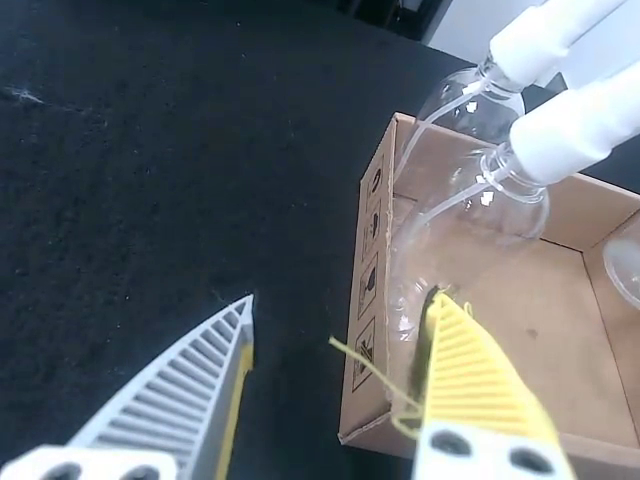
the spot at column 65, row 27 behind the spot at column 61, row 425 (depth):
12.3 centimetres
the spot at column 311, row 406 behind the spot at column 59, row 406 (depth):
2.5 centimetres
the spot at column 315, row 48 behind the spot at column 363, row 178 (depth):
7.6 centimetres
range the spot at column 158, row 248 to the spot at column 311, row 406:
9.8 centimetres
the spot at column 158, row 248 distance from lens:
21.0 centimetres
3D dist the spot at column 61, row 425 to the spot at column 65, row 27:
23.9 centimetres
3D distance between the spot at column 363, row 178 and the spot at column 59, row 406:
18.9 centimetres
